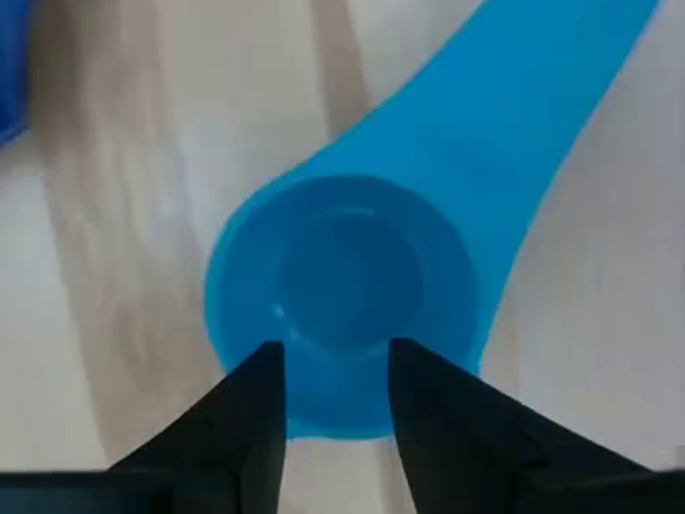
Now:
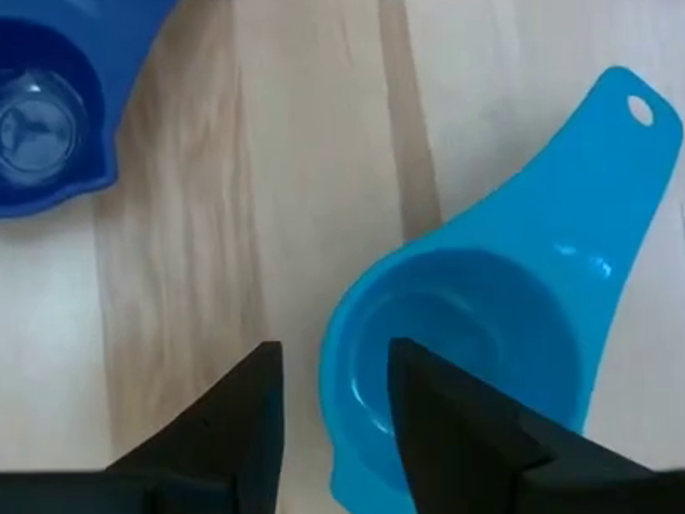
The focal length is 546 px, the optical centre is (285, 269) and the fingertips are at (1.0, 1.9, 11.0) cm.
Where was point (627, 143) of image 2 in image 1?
[569, 20]
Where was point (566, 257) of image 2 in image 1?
[470, 175]
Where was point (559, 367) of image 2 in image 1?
[463, 292]
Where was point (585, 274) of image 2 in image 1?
[492, 193]
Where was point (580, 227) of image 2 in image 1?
[490, 137]
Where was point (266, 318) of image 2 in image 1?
[196, 234]
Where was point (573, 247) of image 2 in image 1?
[479, 162]
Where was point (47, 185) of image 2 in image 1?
out of view
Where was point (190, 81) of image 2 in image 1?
[100, 0]
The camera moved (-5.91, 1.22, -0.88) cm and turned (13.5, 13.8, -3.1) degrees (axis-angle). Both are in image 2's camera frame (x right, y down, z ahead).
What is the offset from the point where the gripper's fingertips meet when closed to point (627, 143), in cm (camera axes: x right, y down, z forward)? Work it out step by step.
In image 1: (569, 20)
Lens distortion: small
Corrected for the turn = (569, 20) rotated by (-13.5, -13.8, 3.1) degrees = (412, 187)
Shift in x = 412 - 627 = -215 px
Pixels from centre = 412 - 285 = 127 px
Depth = (focal length × move right - pixels from centre × move ahead) / shift = (546 × (-5.91) - 127 × (-0.88)) / (-215) = (-3226.86 - (-111.76)) / (-215) = -3115.1 / (-215) = 14.5 cm
Right of the camera = (x - centre x) × depth / focal length = (627 - 285) × 14.5 / 546 = 9.1 cm
Down from the camera = (y - centre y) × depth / focal length = (143 - 269) × 14.5 / 546 = -3.3 cm
Offset = (right, down, depth) - fingertips = (9.1, -3.3, 14.5) - (1.0, 1.9, 11.0) = (8.1, -5.2, 3.5) cm
Between the fingers? no
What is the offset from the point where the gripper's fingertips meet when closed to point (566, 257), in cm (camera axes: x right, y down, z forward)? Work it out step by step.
In image 1: (470, 175)
Lens distortion: small
Corrected for the turn = (470, 175) rotated by (-13.5, -13.8, 3.1) degrees = (331, 313)
Shift in x = 331 - 566 = -235 px
Pixels from centre = 331 - 285 = 46 px
Depth = (focal length × move right - pixels from centre × move ahead) / shift = (546 × (-5.91) - 46 × (-0.88)) / (-235) = (-3226.86 - (-40.48)) / (-235) = -3186.38 / (-235) = 13.6 cm
Right of the camera = (x - centre x) × depth / focal length = (566 - 285) × 13.6 / 546 = 7.0 cm
Down from the camera = (y - centre y) × depth / focal length = (257 - 269) × 13.6 / 546 = -0.3 cm
Offset = (right, down, depth) - fingertips = (7.0, -0.3, 13.6) - (1.0, 1.9, 11.0) = (6.0, -2.2, 2.6) cm
Between the fingers? no
